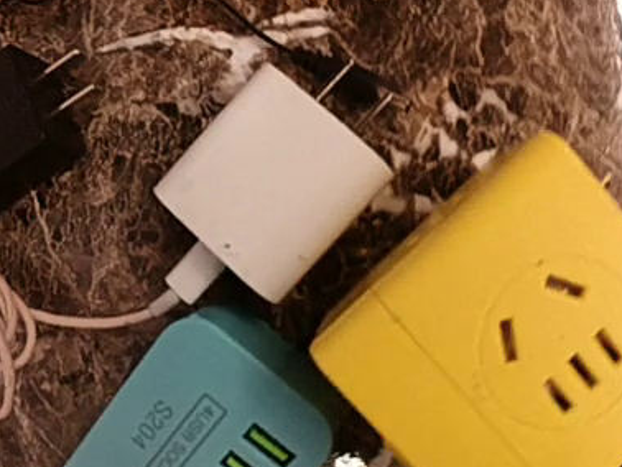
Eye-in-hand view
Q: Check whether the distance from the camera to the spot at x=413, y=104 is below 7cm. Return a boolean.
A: False
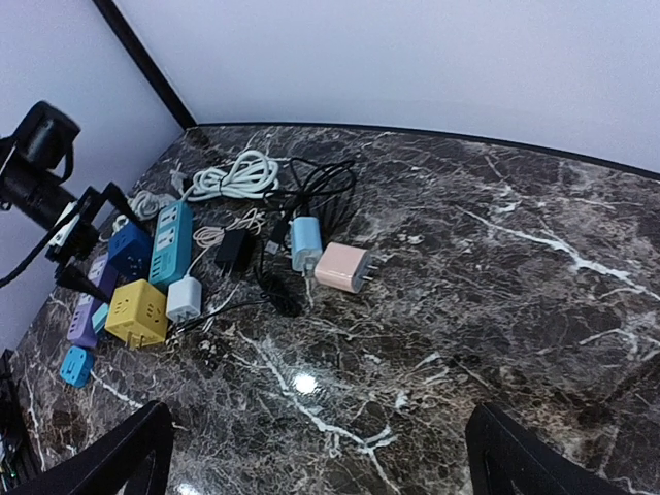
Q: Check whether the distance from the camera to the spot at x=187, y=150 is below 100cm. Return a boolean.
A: True
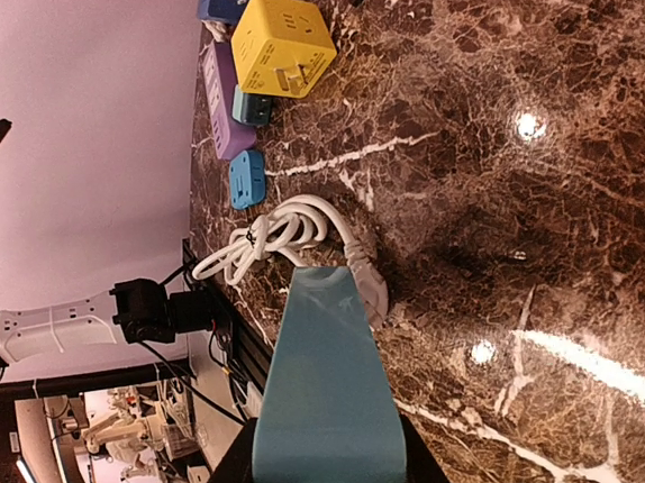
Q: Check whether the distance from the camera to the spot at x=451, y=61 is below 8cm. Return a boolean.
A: False
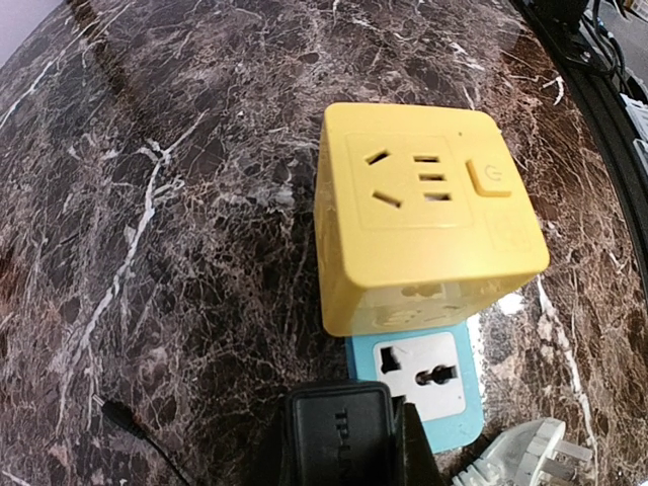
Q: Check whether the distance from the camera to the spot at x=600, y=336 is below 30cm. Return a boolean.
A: True
